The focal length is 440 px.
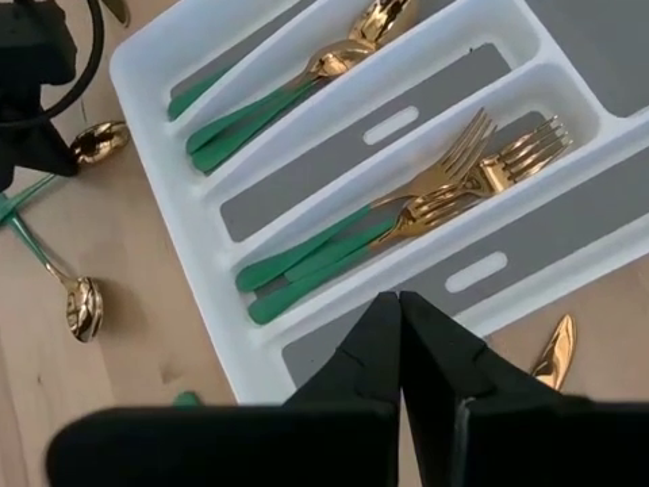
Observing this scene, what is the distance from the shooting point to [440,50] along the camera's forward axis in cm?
29.9

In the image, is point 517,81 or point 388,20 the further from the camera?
point 388,20

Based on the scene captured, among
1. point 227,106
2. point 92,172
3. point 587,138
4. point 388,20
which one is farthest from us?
point 92,172

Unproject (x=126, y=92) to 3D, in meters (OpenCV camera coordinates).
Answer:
(-0.148, -0.113, 0.339)

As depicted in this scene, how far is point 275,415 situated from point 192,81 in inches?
14.88

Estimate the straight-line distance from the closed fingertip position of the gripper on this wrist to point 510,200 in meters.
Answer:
0.175

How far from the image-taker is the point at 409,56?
0.975ft

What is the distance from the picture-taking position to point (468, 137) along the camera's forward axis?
28.0cm

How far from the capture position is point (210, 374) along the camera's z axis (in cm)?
33.4

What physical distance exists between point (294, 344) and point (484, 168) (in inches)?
6.96

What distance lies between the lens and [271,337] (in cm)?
31.1

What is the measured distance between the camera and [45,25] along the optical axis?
11.68 inches

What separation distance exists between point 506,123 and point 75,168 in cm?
35.4

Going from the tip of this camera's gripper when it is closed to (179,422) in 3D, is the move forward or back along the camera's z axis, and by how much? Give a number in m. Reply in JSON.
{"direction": "back", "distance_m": 0.073}

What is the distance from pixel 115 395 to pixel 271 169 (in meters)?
0.216

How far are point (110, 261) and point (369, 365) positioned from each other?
36.1 centimetres

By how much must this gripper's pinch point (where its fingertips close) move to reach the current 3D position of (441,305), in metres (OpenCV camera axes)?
(0.059, 0.022, 0.177)

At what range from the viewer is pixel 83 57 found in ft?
1.389

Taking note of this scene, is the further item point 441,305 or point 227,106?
point 227,106

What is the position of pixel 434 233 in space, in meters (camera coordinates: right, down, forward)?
(0.067, -0.006, 0.262)

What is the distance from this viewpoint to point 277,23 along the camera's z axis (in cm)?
35.3

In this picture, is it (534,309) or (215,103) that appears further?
(215,103)

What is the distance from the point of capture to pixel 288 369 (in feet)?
1.017

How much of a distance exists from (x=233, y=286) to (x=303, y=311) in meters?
0.057

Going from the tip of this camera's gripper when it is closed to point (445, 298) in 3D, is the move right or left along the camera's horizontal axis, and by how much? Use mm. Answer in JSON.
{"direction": "right", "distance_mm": 61}

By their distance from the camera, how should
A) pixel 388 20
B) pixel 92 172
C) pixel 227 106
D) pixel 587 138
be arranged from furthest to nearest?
pixel 92 172 > pixel 227 106 > pixel 388 20 > pixel 587 138

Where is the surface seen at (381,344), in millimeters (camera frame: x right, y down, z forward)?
(10, 17, 75)
